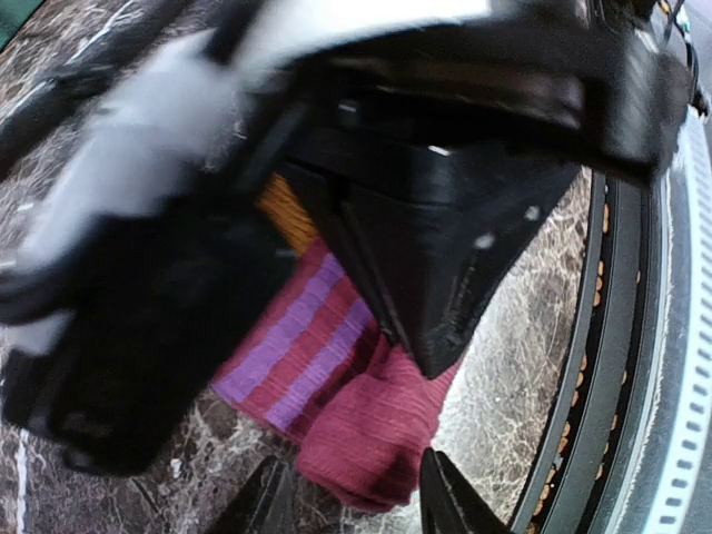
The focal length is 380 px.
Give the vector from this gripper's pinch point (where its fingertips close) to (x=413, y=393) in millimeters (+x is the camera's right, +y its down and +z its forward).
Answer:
(18, -15, 19)

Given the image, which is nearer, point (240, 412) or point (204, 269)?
point (204, 269)

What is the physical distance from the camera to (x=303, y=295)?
0.135 metres

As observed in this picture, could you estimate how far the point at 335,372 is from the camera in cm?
13.1

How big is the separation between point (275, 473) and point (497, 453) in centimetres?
10.5

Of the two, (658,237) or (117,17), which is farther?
(117,17)

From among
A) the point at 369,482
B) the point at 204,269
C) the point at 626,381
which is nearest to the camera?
the point at 204,269

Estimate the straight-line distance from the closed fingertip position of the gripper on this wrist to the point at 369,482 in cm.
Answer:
1.2

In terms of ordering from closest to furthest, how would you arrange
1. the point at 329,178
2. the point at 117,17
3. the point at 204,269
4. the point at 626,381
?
the point at 204,269 → the point at 329,178 → the point at 626,381 → the point at 117,17

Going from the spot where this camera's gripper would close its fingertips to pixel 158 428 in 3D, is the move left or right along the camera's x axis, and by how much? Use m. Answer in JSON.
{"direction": "left", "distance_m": 0.028}

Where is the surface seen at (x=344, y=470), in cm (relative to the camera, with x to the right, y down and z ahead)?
(-0.1, 5.7, 9.7)

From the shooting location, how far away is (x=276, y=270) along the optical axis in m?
0.051

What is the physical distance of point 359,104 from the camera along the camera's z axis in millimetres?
62

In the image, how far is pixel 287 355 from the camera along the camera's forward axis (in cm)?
12.8

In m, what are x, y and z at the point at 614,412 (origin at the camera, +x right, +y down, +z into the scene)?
(0.130, 0.070, 0.146)

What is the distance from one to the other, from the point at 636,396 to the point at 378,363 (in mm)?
144

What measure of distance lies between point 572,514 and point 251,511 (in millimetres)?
155

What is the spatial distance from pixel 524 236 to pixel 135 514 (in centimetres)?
17.4

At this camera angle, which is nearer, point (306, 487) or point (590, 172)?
point (306, 487)

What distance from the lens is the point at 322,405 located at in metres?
0.128

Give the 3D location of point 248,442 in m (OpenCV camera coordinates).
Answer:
(-0.037, 0.066, 0.132)

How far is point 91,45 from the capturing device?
0.614ft

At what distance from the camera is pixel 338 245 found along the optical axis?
0.286 ft

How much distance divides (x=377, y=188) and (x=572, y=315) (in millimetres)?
145

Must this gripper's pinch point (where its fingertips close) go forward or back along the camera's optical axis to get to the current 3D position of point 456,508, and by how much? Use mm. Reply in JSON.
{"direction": "back", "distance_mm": 30}

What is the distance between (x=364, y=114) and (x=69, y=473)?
17.7cm

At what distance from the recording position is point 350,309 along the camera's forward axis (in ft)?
0.450
